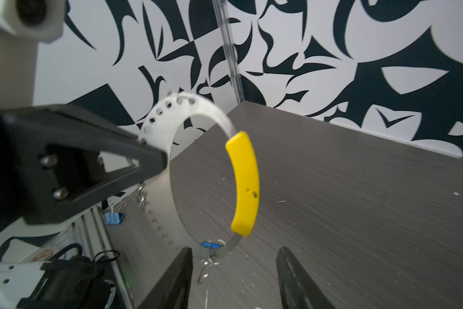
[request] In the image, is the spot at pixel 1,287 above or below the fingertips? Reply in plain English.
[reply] In the image, the spot at pixel 1,287 is below the fingertips.
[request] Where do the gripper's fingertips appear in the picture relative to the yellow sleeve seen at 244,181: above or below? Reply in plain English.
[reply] The gripper's fingertips appear below the yellow sleeve seen at 244,181 in the picture.
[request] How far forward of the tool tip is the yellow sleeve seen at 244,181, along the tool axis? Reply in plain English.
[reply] The axial distance from the jaws to the yellow sleeve seen at 244,181 is 46 mm.
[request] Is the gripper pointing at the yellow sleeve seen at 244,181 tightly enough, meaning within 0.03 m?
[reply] yes
